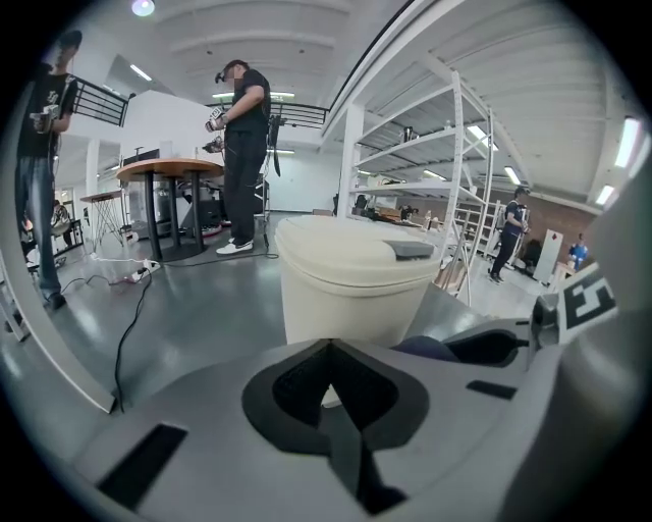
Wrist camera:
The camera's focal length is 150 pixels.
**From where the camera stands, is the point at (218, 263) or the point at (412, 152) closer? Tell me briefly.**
The point at (218, 263) is nearer.

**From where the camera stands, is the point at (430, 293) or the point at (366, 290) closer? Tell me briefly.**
The point at (366, 290) is nearer.

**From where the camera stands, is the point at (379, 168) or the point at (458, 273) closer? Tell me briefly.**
The point at (458, 273) is nearer.

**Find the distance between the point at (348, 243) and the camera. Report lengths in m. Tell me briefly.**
The camera is 0.135 m from the point at (348, 243).

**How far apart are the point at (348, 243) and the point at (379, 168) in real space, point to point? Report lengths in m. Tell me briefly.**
Straight line: 2.723 m.

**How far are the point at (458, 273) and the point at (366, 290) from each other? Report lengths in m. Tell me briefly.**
It comes to 1.773 m.

